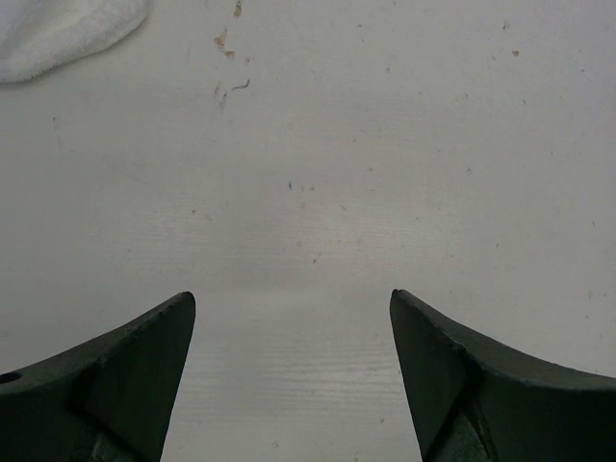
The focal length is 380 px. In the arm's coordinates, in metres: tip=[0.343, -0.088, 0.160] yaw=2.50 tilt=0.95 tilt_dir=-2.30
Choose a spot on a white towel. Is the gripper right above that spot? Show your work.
White towel: pixel (45, 34)
Where the gripper would land: (276, 284)
Offset right in the picture: about -0.174 m
Offset up in the picture: about 0.183 m
Picture right, in the arm's axes = (cos(yaw), sin(yaw)) = (cos(2.50), sin(2.50)) = (-0.801, 0.598)
Picture up, in the arm's axes = (-sin(yaw), cos(yaw)) = (-0.598, -0.801)
Move = offset right * picture right + offset up * picture up = -0.174 * (-0.801, 0.598) + 0.183 * (-0.598, -0.801) = (0.030, -0.251) m
Target = tip + move = (0.343, -0.088) + (0.030, -0.251) = (0.373, -0.339) m
Length of the move = sqrt(0.030^2 + (-0.251)^2) = 0.253 m
Lined up (within 0.02 m)? 0.253 >= 0.02, so no
